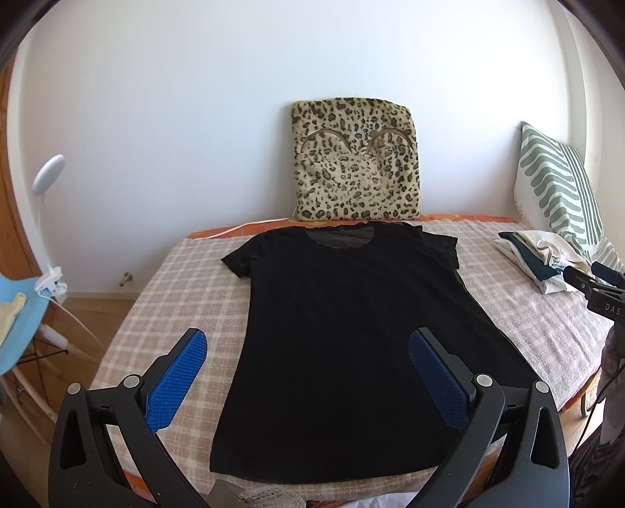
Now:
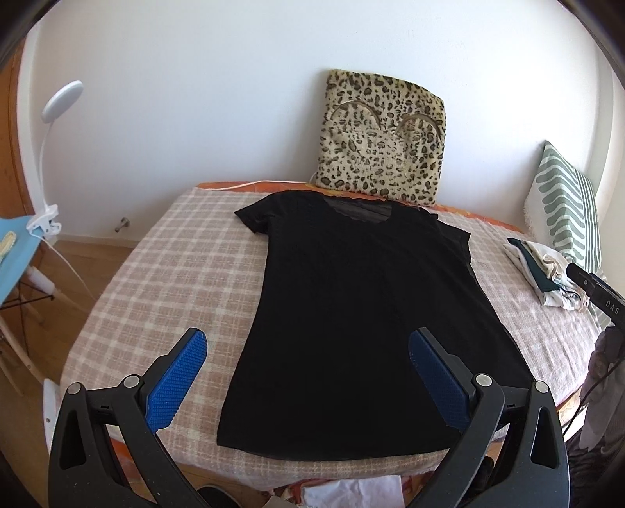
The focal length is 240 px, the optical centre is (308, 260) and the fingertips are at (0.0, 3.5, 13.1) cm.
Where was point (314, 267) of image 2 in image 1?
[294, 302]
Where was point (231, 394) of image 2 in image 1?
[221, 426]
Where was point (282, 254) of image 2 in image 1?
[265, 294]
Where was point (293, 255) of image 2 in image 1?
[274, 294]
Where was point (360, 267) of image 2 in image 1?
[340, 295]
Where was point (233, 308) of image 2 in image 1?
[221, 351]
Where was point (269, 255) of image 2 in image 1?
[252, 297]
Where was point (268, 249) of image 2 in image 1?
[251, 291]
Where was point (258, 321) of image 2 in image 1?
[244, 358]
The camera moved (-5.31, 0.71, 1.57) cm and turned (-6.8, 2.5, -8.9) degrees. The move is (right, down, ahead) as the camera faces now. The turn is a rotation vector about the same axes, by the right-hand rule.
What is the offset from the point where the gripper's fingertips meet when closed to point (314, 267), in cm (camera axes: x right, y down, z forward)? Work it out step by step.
Match in image 1: (294, 302)
Lens distortion: small
With the camera's turn undone = (294, 302) rotated by (6.8, -2.5, 8.9) degrees = (280, 270)
Disparity in x = 280 − 314 = -34 px
Pixels from centre = 280 − 308 = -28 px
Depth = (focal length × move right − pixels from centre × move ahead) ÷ disparity = (240 × (-5.31) − (-28) × 1.57) ÷ (-34) = (-1274.4 − (-43.96)) ÷ (-34) = -1230.44 ÷ (-34) = 36.2 cm
Right of the camera = (x − centre x) × depth ÷ focal length = (314 − 308) × 36.2 ÷ 240 = 0.9 cm
Down from the camera = (y − centre y) × depth ÷ focal length = (267 − 260) × 36.2 ÷ 240 = 1.1 cm
Offset = (right, down, depth) − fingertips = (0.9, 1.1, 36.2) − (0.0, 3.5, 13.1) = (0.9, -2.4, 23.1) cm
Between the fingers? no
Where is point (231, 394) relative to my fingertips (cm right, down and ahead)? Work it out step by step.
Match in image 1: (221, 426)
Lens distortion: too large to triangulate
Depth by eye ≈ 20.1 cm
Right of the camera ≈ -7.6 cm
Down from the camera ≈ 13.3 cm
Offset = (right, down, depth) − fingertips = (-7.6, 13.3, 20.1) − (0.0, 3.5, 13.1) = (-7.6, 9.8, 7.0) cm
Between the fingers? no
